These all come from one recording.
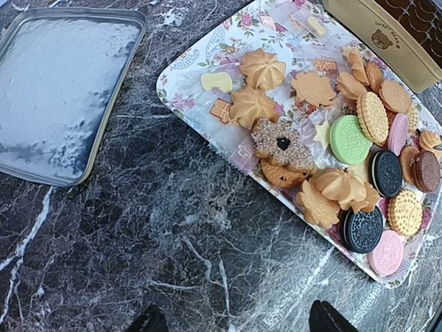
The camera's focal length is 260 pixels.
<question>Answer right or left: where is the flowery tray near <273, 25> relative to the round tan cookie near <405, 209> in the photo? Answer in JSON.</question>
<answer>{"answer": "left"}</answer>
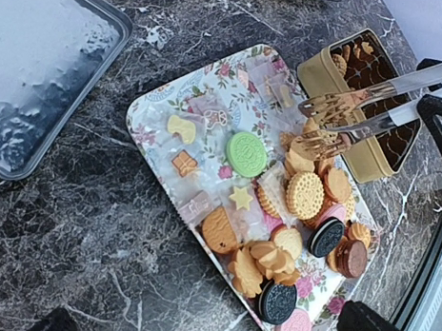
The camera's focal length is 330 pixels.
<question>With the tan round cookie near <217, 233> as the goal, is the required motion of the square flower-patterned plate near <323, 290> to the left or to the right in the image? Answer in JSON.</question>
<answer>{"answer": "left"}</answer>
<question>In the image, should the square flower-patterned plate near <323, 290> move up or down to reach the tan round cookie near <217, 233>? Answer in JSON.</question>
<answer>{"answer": "up"}</answer>
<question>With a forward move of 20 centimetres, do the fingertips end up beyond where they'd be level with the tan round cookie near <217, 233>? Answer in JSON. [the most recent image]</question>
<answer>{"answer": true}</answer>
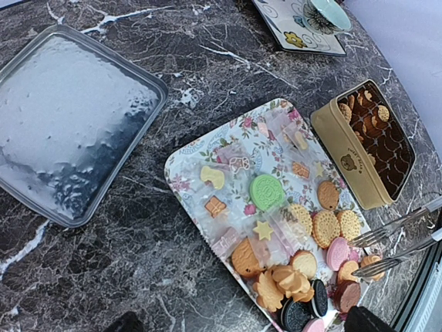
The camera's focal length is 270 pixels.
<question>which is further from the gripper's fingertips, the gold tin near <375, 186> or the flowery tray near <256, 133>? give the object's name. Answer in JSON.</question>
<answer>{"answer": "gold tin"}</answer>
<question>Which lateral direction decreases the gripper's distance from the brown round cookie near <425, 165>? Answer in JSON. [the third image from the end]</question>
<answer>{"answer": "right"}</answer>
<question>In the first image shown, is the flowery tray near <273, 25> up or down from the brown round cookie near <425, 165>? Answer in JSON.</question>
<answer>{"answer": "up"}</answer>
